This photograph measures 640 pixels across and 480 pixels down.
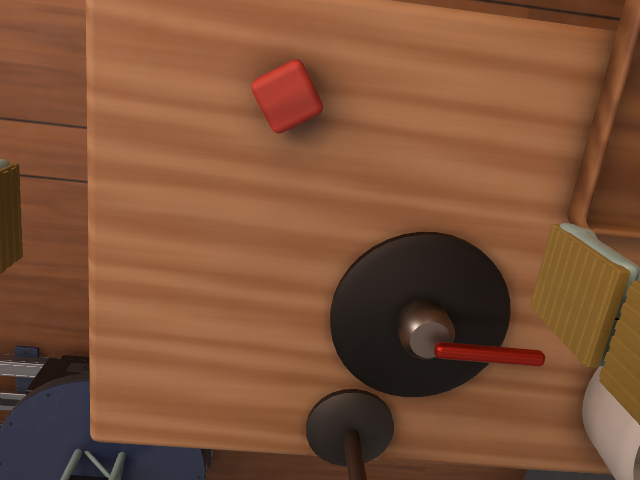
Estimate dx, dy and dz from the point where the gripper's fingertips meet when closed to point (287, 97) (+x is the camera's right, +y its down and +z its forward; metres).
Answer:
(-0.021, -0.133, 0.349)

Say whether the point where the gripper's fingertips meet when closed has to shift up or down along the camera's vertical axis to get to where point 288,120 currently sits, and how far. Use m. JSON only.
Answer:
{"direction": "up", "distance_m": 0.113}

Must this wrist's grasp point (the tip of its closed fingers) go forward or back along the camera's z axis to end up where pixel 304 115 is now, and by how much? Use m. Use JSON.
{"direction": "forward", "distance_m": 0.356}

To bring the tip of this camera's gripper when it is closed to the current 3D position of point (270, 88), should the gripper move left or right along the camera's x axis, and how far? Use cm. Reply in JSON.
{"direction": "left", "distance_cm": 3.6}

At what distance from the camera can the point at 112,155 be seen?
0.603 m

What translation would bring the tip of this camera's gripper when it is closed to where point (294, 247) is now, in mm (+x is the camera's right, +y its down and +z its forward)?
(-19, 9, 448)

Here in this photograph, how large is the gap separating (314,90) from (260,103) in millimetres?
52

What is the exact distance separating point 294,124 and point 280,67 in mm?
54

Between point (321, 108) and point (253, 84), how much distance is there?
2.65 inches

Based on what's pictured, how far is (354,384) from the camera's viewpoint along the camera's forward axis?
0.713 meters

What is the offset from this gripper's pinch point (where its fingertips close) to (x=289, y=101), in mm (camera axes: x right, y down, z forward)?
(-19, -130, 350)

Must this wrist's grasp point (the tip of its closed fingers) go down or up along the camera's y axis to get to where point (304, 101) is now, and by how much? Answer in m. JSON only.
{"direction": "up", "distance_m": 0.130}

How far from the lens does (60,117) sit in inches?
53.60

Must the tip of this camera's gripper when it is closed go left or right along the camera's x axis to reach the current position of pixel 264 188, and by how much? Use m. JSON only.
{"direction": "left", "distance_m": 0.049}

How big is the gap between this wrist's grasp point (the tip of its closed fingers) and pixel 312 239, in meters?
0.446

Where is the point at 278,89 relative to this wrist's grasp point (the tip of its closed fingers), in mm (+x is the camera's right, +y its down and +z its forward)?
(-29, -140, 346)

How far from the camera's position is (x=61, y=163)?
55.03 inches

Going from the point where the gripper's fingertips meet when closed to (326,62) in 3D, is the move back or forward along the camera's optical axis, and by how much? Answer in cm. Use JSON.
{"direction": "forward", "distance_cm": 38.3}

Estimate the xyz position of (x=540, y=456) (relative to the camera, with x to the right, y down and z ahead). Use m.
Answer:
(0.288, 0.283, 0.766)

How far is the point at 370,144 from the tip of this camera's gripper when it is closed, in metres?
0.430
